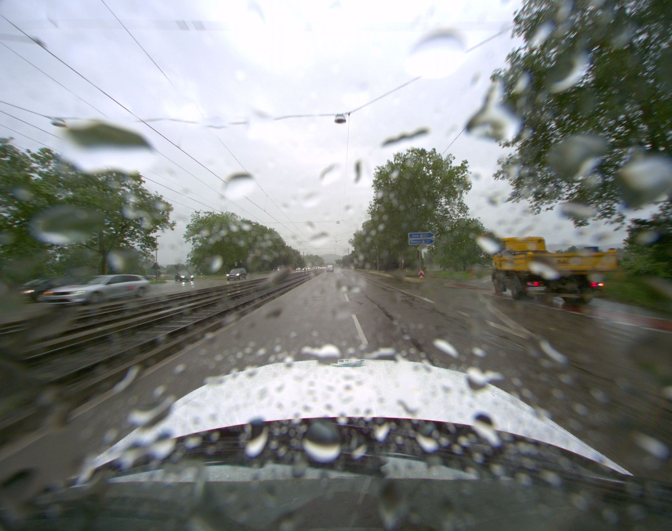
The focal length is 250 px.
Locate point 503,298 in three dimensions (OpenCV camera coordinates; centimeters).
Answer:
(731, 152, 1126)

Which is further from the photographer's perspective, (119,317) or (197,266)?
(197,266)

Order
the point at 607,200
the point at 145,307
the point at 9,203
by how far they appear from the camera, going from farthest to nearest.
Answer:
the point at 9,203
the point at 607,200
the point at 145,307

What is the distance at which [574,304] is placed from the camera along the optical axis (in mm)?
9566

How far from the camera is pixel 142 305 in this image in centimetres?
1210

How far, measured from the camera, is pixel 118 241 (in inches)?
1241

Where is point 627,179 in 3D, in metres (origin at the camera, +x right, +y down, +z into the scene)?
(16.30, -4.76, 14.31)

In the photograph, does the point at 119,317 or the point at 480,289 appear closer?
the point at 119,317

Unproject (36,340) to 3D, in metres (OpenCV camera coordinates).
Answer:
(-7.94, 1.96, 6.56)

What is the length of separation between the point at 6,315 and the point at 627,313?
2333 centimetres

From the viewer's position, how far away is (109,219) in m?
22.4

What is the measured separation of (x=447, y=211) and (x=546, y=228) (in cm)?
2684

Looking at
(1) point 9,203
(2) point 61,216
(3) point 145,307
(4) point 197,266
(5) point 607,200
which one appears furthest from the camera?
(4) point 197,266

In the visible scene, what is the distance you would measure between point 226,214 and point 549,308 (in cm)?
5906

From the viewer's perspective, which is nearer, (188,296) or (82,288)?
(82,288)

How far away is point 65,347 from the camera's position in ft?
18.6

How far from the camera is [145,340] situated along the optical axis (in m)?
6.07

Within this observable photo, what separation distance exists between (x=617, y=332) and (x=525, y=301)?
13.5 feet

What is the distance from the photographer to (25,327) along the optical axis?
749 centimetres

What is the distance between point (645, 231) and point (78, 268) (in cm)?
11597

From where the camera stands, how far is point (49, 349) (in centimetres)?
527

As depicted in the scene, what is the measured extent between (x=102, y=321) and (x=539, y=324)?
44.7 ft

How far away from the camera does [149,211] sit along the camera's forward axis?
26966 millimetres
